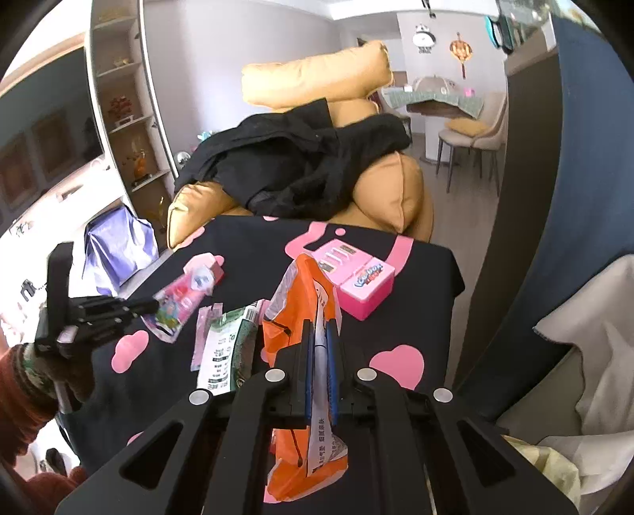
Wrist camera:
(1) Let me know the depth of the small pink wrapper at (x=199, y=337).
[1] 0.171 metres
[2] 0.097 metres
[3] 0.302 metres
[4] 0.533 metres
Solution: 3
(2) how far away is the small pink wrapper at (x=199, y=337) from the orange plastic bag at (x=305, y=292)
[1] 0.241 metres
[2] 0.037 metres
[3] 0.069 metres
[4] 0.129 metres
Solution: 1
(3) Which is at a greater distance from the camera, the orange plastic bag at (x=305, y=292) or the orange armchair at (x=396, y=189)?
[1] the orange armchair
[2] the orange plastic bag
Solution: 1
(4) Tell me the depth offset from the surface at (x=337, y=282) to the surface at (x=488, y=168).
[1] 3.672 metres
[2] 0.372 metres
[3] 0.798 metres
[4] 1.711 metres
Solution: 4
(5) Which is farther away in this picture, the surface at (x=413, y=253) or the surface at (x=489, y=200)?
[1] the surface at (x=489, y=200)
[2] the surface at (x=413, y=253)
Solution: 1
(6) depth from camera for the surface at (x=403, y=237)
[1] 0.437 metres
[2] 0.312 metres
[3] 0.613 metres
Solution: 1
